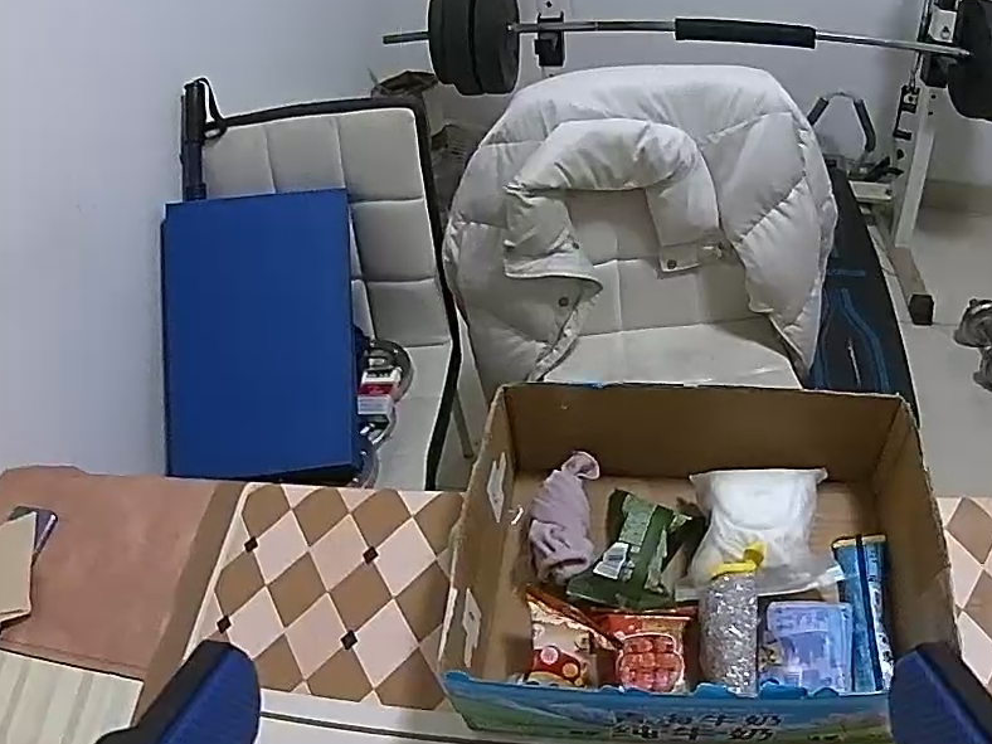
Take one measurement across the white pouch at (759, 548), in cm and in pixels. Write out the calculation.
True span ≈ 9.6 cm
Edges: (758, 470), (761, 595)
Apparent span = √((761 - 758)² + (595 - 470)²) = 125 px
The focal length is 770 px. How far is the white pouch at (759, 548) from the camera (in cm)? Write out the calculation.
Depth = focal length × true span / apparent span = 770 × 9.6 / 125 = 59.1 cm
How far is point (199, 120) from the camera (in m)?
1.032
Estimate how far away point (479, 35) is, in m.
1.564
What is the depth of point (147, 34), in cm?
89.0
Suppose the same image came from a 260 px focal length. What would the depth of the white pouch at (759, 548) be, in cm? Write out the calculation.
Depth = focal length × true span / apparent span = 260 × 9.6 / 125 = 20.0 cm
